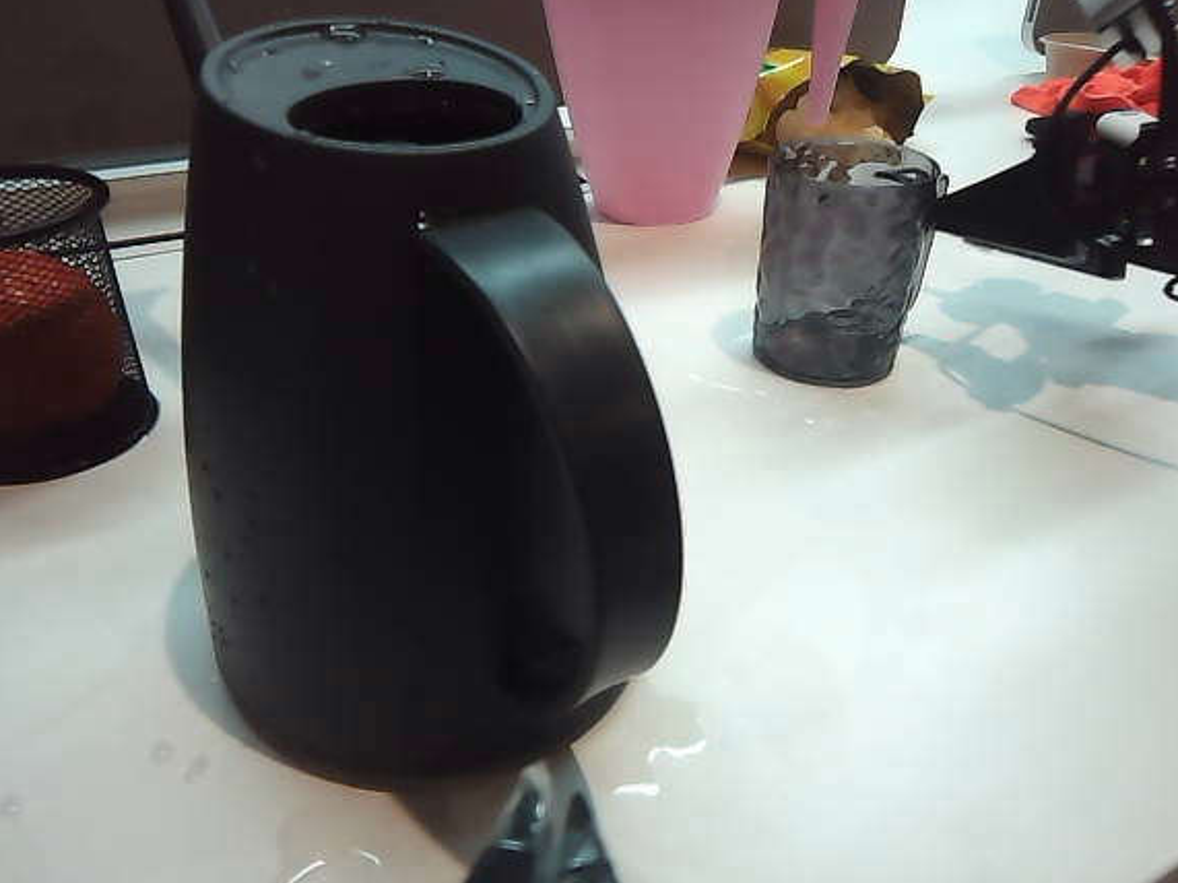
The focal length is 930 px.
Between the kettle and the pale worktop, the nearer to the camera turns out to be the kettle.
